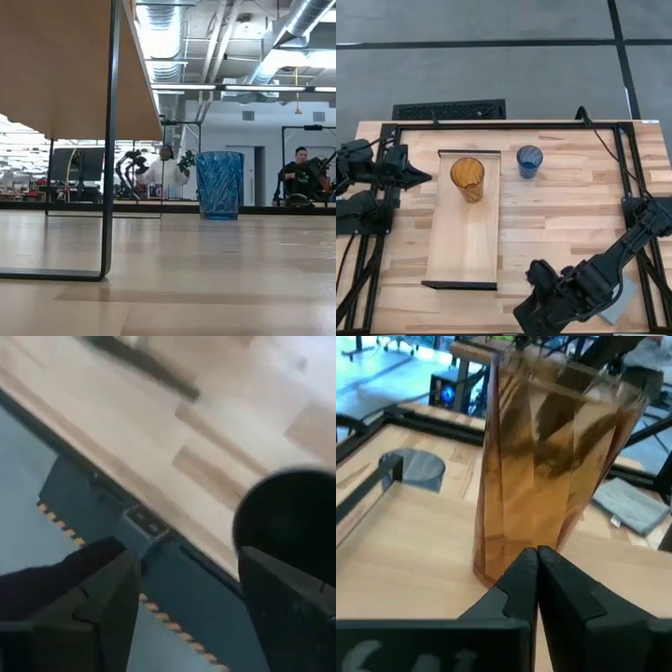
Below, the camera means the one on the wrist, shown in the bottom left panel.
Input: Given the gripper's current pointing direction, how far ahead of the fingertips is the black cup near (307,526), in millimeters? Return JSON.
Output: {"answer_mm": 61}
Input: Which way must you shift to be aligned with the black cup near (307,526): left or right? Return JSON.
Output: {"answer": "right"}
